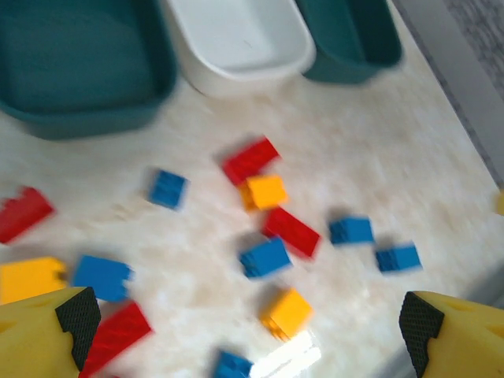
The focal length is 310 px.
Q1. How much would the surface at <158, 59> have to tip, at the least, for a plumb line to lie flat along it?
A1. Approximately 8°

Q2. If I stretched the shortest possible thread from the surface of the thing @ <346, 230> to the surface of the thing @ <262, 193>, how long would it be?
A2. Approximately 7 centimeters

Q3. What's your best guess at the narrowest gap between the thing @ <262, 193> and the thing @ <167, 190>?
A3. Approximately 6 centimeters

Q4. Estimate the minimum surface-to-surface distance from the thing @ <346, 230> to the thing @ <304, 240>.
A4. Approximately 3 centimeters

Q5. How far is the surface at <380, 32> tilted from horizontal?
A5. Approximately 82°

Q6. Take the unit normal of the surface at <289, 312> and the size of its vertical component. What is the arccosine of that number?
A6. Approximately 1°

